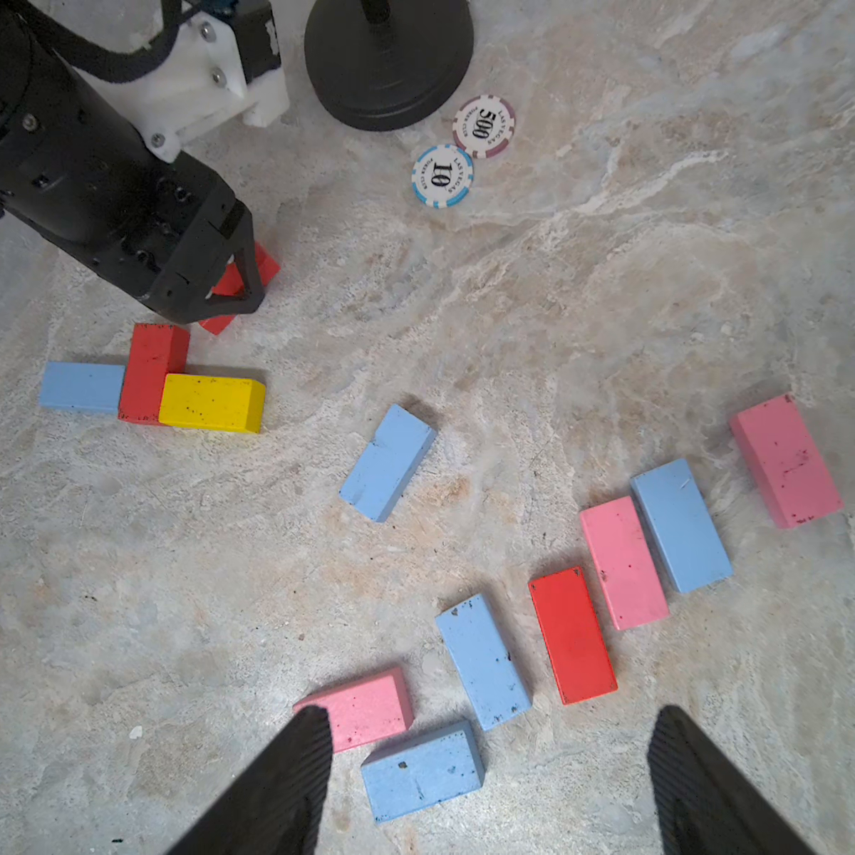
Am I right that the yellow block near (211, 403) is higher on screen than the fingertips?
Yes.
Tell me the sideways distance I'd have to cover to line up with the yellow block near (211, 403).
Left: 6.8in.
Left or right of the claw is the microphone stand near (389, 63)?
Left.
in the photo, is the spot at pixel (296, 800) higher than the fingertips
No.
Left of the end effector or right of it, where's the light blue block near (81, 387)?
Left.
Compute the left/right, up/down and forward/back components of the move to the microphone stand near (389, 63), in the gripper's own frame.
Left: 2.6in / up: 6.2in / forward: 12.4in.
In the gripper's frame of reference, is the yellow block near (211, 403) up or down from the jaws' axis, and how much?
Down: 0.8in.
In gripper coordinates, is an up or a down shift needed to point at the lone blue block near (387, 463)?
Down.
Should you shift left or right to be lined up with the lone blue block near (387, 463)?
Left.
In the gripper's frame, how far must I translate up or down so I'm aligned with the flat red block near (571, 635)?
Down: 4.1in.
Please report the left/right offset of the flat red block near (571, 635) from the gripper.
Right: 1.7in.
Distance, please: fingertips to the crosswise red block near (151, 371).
12.5in.
